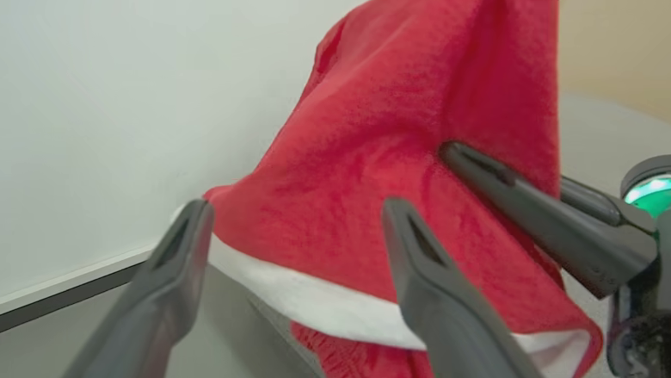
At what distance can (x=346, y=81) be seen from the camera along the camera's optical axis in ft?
0.54

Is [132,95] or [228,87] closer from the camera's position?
[132,95]

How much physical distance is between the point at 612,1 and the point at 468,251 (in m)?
1.56

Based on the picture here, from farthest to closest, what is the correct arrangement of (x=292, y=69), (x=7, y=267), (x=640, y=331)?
(x=292, y=69), (x=7, y=267), (x=640, y=331)

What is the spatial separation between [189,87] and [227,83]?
7.8 centimetres

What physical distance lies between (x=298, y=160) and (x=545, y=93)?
96 mm

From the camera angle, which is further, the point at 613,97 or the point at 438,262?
the point at 613,97

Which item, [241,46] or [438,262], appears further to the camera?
[241,46]

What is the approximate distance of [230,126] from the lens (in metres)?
0.80

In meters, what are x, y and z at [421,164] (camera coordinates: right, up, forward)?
(0.036, 0.011, 0.181)

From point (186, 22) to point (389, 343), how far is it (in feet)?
2.04

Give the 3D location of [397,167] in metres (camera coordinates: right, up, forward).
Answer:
(0.025, 0.009, 0.177)

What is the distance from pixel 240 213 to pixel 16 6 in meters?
0.52

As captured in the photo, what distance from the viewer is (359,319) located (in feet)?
0.56

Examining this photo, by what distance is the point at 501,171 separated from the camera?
17.9cm

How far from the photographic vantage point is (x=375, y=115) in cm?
16.5

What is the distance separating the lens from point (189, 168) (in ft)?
2.53

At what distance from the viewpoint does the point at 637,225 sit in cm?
17.6

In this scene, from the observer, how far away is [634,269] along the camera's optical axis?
0.16 m

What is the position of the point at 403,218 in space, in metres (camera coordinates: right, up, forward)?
(0.015, -0.007, 0.099)

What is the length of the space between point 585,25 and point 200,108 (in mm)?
1317

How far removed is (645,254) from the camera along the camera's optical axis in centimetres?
16.7

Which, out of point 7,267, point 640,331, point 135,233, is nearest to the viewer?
point 640,331
